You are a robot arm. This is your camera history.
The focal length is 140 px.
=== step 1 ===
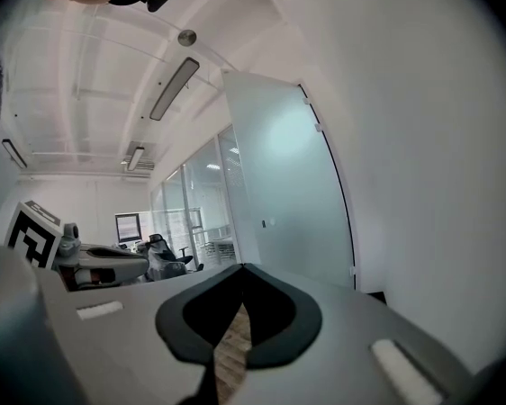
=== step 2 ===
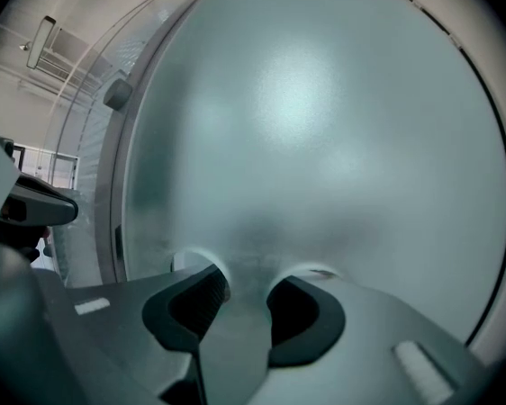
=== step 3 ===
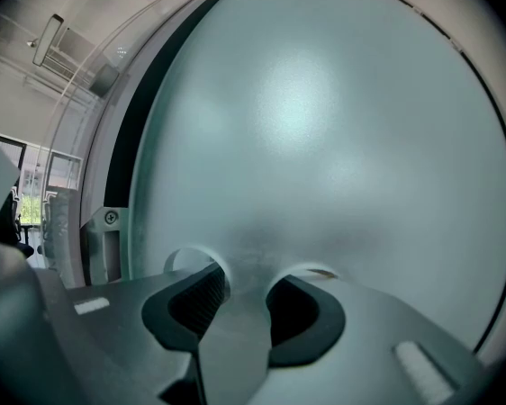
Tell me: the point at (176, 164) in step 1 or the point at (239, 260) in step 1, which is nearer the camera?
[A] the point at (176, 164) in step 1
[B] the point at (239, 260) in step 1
[B] the point at (239, 260) in step 1
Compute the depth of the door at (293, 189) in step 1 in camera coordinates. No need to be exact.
3 feet
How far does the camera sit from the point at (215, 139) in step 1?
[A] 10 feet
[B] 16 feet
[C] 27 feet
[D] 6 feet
[D] 6 feet
